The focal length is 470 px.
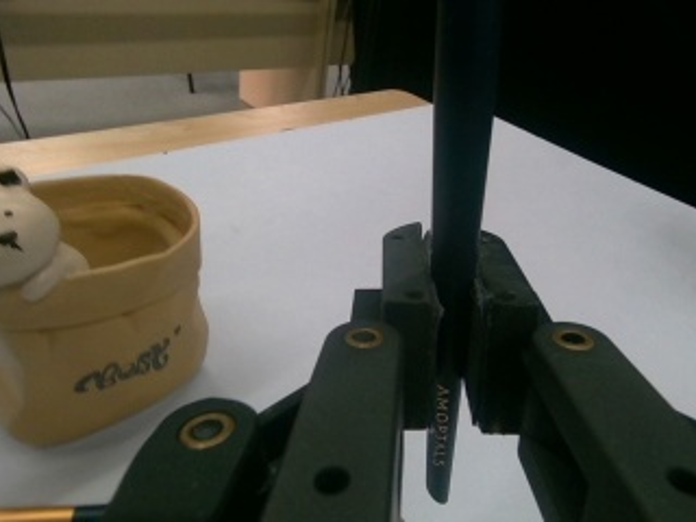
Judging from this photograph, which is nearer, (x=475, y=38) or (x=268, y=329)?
(x=475, y=38)

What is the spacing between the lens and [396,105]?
0.623 m

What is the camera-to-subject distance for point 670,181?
2.400 ft

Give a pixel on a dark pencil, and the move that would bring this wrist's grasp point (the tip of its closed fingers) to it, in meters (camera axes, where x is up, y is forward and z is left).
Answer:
[464,164], offset (0.017, -0.037, 0.002)

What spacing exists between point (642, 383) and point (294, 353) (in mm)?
194

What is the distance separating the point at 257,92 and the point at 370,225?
2116 mm

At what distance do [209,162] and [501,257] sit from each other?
33.5cm

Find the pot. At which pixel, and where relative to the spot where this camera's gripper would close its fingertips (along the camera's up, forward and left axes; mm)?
(83, 316), offset (-16, 49, 104)

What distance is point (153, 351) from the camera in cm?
18.5

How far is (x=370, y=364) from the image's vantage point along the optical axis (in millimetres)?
67

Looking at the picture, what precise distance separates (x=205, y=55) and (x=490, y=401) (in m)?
1.758

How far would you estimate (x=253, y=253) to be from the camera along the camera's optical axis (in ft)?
0.985

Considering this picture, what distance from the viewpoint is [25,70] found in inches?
51.62

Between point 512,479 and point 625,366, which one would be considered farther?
point 512,479

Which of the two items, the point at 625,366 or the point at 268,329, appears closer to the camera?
the point at 625,366

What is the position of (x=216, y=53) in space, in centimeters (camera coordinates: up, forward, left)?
(70.0, 162.9, 43.9)

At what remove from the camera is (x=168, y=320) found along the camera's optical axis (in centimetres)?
18.5

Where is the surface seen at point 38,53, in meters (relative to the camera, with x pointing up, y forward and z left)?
(0.546, 1.310, 0.809)

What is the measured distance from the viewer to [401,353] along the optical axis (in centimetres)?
7.0
